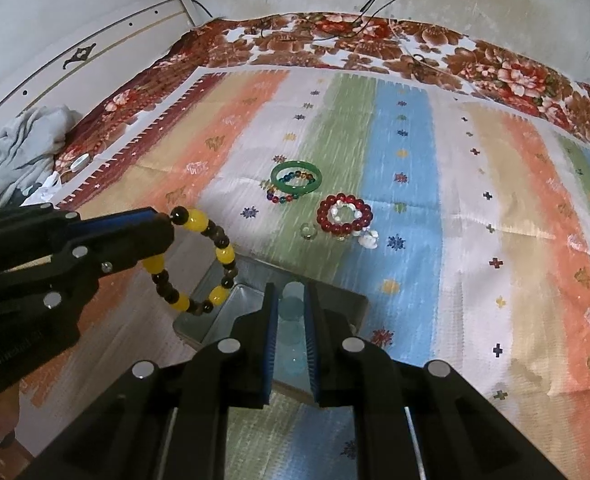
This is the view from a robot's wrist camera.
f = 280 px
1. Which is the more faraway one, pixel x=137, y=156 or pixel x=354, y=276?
pixel x=137, y=156
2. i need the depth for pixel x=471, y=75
58.5 centimeters
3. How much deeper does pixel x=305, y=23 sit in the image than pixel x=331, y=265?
47.4 centimeters
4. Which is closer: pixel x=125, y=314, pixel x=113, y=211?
pixel x=125, y=314
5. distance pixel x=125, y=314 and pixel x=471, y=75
96.7 centimeters
